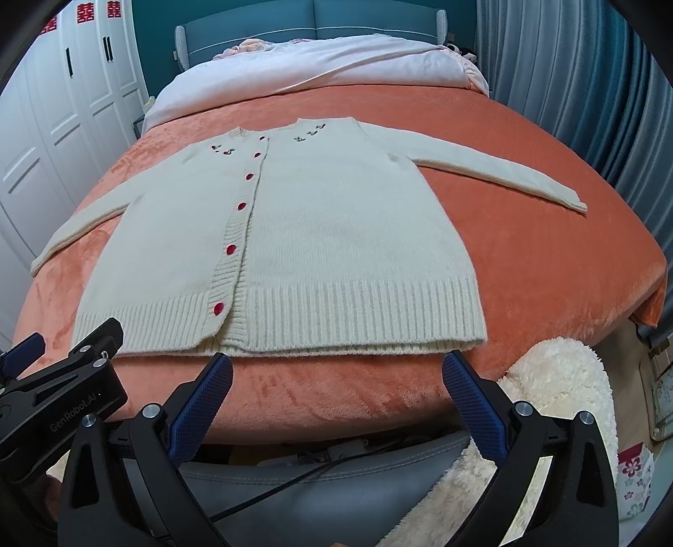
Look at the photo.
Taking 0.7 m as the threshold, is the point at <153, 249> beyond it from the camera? No.
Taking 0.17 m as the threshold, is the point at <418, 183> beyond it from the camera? Yes.
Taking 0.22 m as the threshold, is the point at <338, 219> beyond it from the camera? Yes.
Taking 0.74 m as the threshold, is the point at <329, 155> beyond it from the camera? No.
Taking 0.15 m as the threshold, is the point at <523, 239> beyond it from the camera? Yes.
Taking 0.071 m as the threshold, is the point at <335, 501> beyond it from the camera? Yes.
